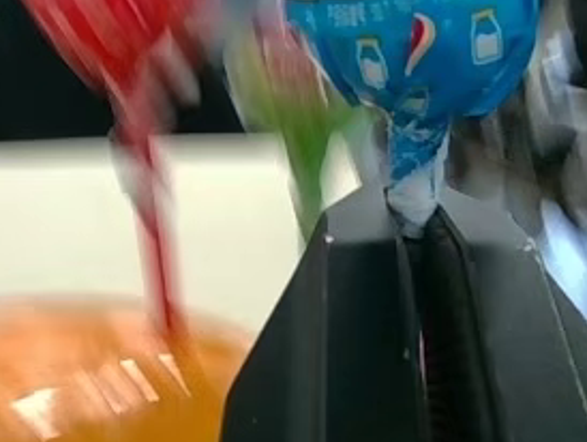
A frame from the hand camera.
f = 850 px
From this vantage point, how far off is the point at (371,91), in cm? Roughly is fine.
9 cm
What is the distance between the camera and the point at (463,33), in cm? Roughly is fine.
8 cm
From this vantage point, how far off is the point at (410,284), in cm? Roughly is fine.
8 cm
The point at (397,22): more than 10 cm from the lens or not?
no
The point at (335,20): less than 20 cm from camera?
yes
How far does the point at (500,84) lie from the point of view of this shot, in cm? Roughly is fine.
8 cm
